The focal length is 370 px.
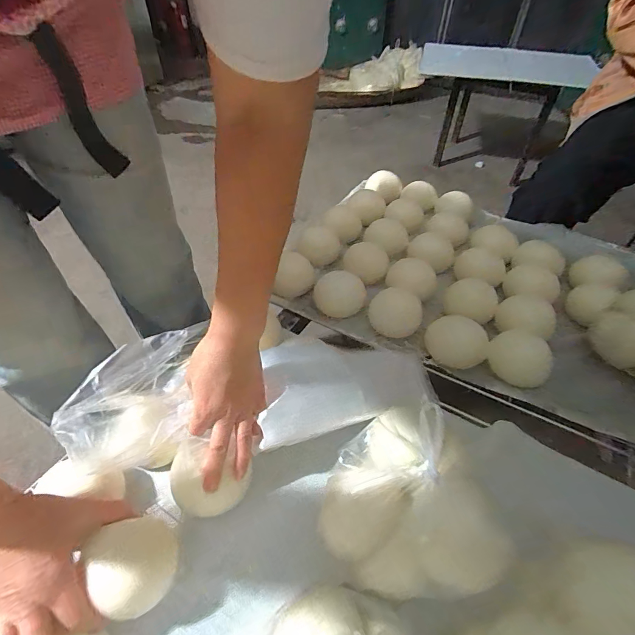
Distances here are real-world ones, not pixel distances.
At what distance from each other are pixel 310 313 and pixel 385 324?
0.444 feet

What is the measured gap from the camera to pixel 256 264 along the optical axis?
33.5cm

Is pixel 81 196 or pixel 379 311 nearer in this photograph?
pixel 81 196

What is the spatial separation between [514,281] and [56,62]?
2.440 feet

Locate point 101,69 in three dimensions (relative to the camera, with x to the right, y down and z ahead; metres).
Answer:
(-0.234, -0.268, 0.399)

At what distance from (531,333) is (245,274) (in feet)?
1.486

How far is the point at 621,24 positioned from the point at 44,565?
4.677 ft

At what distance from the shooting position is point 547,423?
510 mm

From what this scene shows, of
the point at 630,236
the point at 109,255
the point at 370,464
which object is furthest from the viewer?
the point at 630,236

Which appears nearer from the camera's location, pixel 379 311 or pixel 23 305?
pixel 23 305

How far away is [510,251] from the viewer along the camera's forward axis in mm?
749

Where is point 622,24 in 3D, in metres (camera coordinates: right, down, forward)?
(0.720, -0.691, 0.871)

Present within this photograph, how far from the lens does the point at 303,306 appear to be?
0.662 meters

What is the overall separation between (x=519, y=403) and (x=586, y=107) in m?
1.026

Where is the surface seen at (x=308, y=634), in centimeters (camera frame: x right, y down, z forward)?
(-0.7, 25.7, 29.9)

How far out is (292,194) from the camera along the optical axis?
1.062 ft

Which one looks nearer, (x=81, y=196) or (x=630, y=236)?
(x=81, y=196)

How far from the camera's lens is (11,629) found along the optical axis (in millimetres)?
288

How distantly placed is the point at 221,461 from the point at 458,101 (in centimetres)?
279.0

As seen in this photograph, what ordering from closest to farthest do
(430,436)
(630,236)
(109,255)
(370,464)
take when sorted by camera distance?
(430,436)
(370,464)
(109,255)
(630,236)

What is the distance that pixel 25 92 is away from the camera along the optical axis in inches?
14.11

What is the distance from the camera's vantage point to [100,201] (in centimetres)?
47.8

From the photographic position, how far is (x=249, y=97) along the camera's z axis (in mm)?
280
